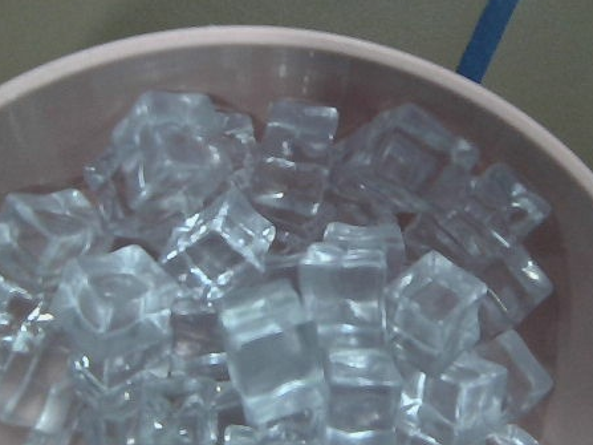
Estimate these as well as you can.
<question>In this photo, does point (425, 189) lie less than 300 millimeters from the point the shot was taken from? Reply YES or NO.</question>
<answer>YES.</answer>
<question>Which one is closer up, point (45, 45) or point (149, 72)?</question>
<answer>Point (149, 72).</answer>
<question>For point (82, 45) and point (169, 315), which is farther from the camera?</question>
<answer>Point (82, 45).</answer>
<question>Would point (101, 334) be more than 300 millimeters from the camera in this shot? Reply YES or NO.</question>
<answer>NO.</answer>
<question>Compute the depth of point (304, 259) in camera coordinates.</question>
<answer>161 millimeters.</answer>
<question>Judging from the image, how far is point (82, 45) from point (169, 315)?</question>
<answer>102 millimeters.</answer>
